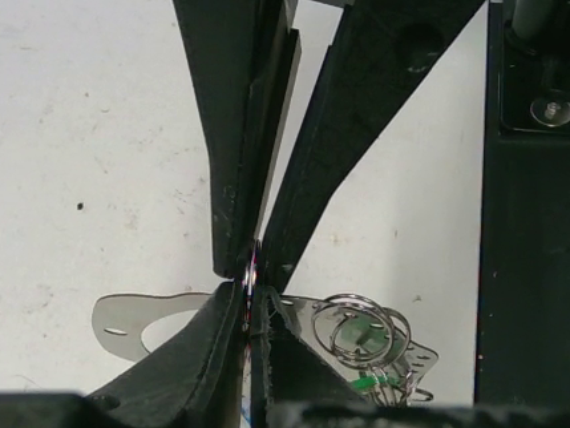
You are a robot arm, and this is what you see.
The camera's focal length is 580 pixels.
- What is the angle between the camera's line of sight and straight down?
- around 31°
